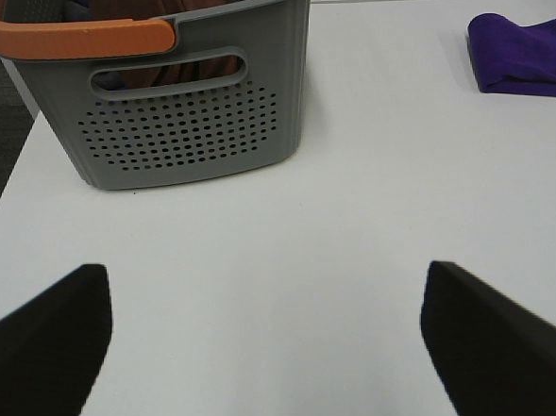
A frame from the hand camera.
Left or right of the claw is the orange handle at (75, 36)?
left
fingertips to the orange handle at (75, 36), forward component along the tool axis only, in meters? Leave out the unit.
0.213
